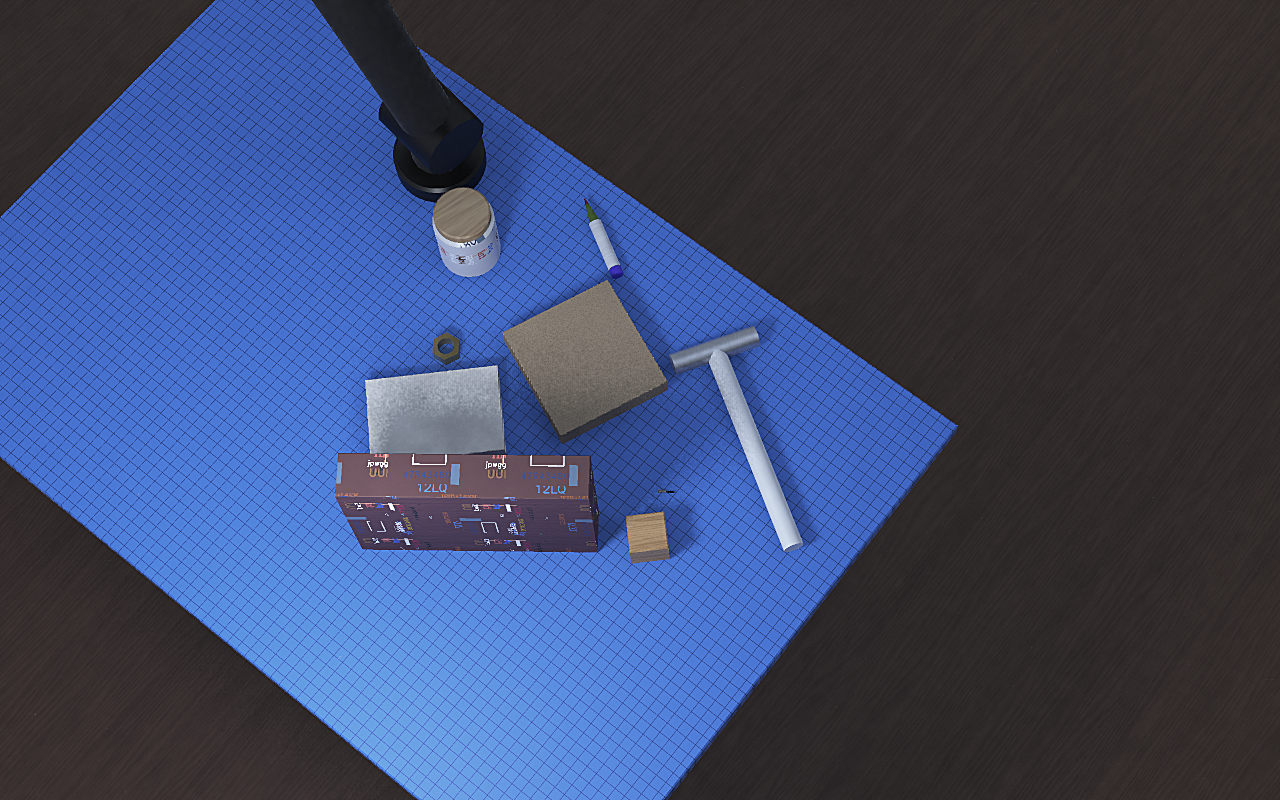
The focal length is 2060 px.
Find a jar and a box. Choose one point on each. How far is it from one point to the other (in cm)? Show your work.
Jar: at (466, 232), depth ≈ 249.6 cm
Box: at (437, 413), depth ≈ 250.3 cm
Gap in the image plane ≈ 22.2 cm
Depth gap = 250.3 − 249.6 = 0.7 cm
Straight-line distance = √(gap in the image plane² + depth gap²) = √(22.2² + 0.7²) = 22.2 cm
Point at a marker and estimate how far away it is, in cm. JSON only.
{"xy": [604, 243], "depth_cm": 259.1}
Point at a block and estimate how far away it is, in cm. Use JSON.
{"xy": [647, 537], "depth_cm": 241.8}
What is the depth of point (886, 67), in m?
3.410
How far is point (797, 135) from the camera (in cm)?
336.9
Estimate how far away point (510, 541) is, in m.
2.426
